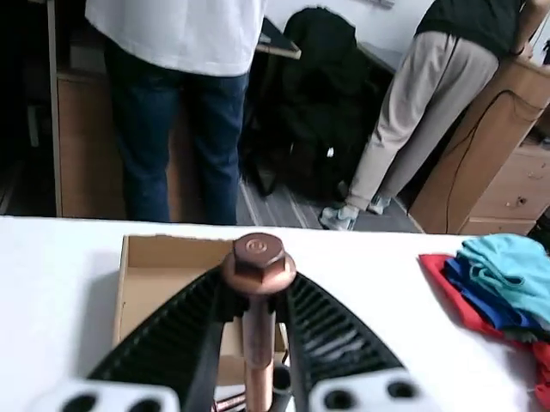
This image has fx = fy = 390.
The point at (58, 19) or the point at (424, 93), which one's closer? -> The point at (58, 19) is closer to the camera.
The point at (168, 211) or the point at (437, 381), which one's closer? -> The point at (437, 381) is closer to the camera.
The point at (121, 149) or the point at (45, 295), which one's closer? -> The point at (45, 295) is closer to the camera.
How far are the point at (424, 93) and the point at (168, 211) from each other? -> About 113.7 cm apart.
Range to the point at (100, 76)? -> About 120.3 cm.
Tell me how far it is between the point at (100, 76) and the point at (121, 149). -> ~25.0 cm
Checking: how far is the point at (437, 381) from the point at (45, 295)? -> Looks like 43.4 cm.
